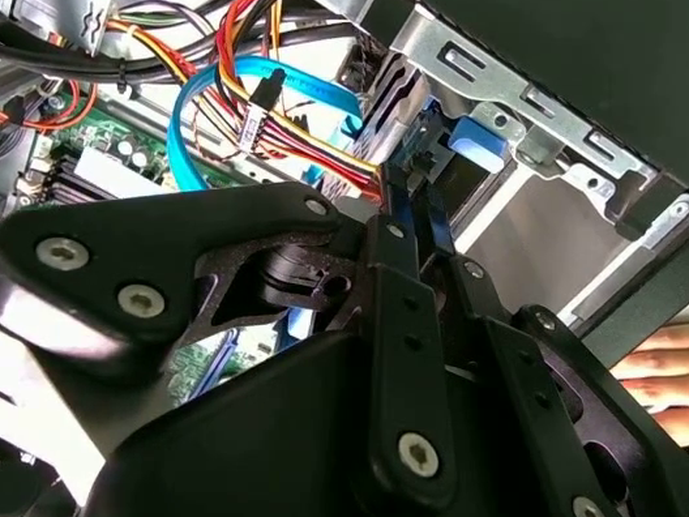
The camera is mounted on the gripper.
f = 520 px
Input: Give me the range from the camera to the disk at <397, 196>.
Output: 5.5 inches
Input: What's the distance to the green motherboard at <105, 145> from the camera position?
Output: 12.0 inches
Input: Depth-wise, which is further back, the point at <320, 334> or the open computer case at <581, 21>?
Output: the open computer case at <581, 21>
